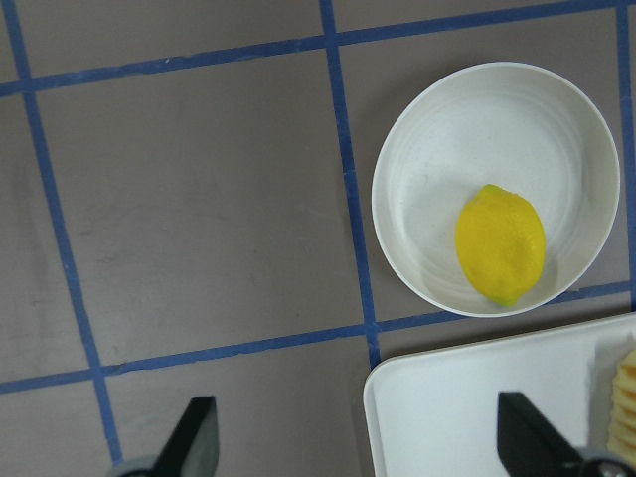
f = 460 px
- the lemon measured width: 0.074 meters.
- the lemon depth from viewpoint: 0.334 meters.
